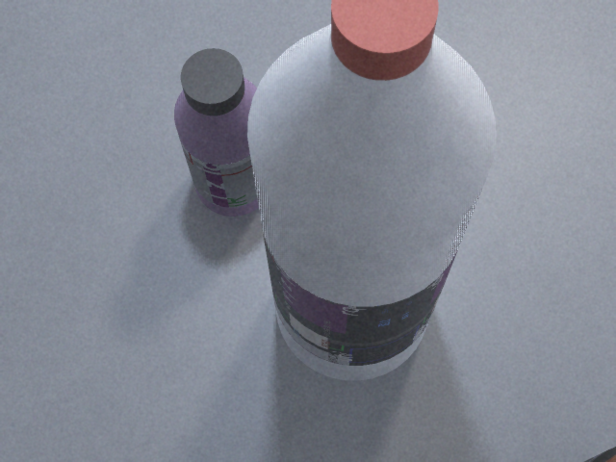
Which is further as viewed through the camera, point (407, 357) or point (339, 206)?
point (407, 357)

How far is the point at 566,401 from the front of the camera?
21.65 inches

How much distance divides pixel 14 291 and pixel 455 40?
1.017ft

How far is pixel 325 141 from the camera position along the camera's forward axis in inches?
12.34

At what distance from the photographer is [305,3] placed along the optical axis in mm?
639

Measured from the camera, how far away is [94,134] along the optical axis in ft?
1.998

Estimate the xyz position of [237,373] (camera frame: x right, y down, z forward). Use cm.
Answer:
(-4.0, 8.0, 55.8)

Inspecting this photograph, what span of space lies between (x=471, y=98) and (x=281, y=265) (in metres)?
0.120

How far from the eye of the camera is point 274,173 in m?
0.337

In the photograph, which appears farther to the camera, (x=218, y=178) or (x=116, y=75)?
(x=116, y=75)

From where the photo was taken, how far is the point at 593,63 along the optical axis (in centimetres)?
62.1

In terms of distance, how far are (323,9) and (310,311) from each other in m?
0.265

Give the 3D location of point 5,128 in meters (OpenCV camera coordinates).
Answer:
(-0.186, -0.063, 0.611)

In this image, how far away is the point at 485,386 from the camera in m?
0.553

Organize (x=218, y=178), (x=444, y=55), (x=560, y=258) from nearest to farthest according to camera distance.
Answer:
(x=444, y=55), (x=218, y=178), (x=560, y=258)

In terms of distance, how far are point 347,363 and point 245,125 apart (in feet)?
0.435

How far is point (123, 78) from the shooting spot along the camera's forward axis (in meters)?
0.622

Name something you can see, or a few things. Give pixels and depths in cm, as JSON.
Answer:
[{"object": "bottle", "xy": [217, 131], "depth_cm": 49.4}]
